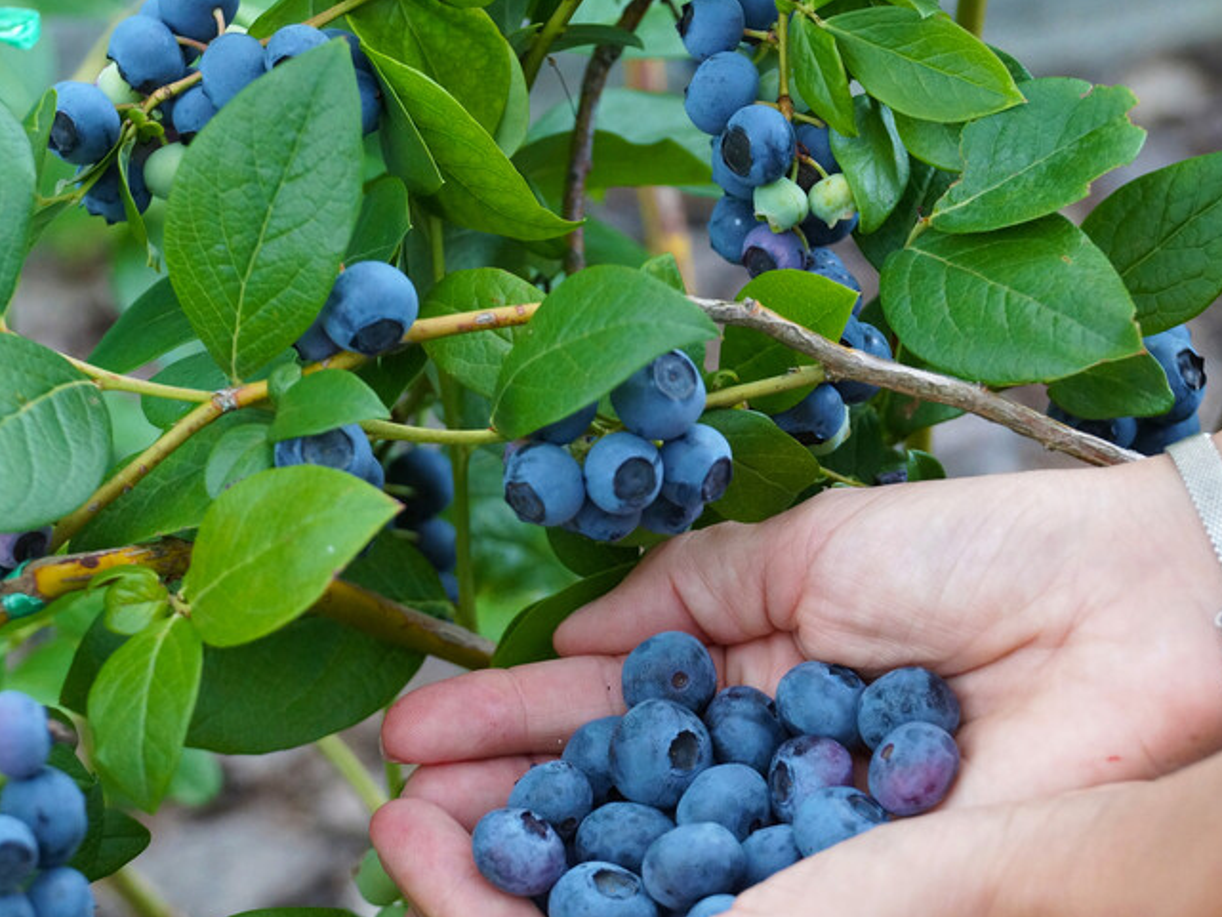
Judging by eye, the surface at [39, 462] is thirty-one centimetres from the camera.
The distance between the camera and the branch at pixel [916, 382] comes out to thirty-six centimetres.
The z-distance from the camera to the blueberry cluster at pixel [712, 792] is thirty-seven centimetres.
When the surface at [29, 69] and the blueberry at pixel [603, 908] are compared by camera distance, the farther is the surface at [29, 69].
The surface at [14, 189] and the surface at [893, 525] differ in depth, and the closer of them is the surface at [14, 189].
